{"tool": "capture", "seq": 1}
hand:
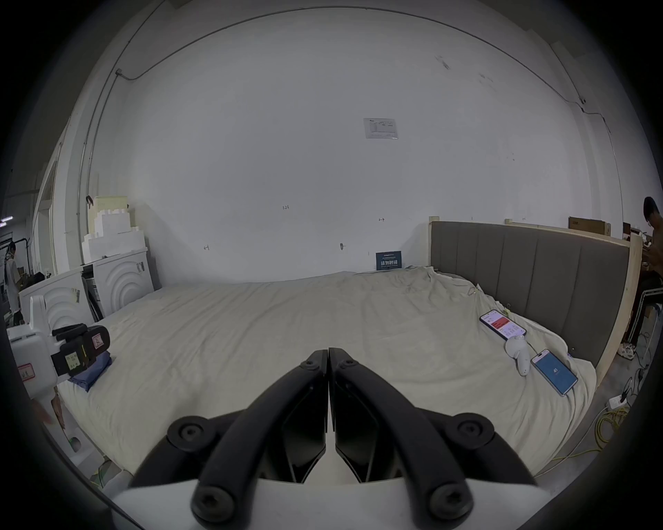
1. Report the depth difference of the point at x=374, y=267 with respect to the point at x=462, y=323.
approximately 30.5 in
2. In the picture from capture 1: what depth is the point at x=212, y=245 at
approximately 49.2 in
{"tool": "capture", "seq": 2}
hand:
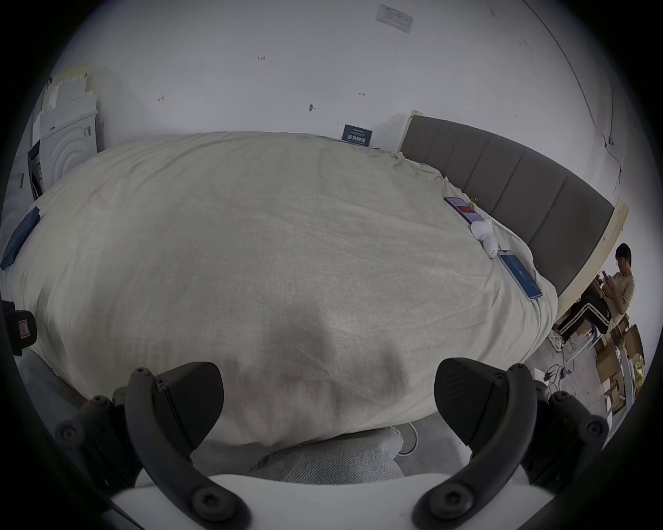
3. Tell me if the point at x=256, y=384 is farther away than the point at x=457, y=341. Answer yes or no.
no
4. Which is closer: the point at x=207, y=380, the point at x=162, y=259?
the point at x=207, y=380
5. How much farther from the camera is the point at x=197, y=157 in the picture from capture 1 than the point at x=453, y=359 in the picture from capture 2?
40.4 in
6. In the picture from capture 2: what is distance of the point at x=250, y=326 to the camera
approximately 5.6 in
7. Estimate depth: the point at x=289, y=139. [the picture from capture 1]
approximately 43.4 in
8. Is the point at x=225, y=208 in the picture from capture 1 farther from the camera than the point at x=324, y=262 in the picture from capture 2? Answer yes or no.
yes
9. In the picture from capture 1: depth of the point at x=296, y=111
approximately 41.5 in
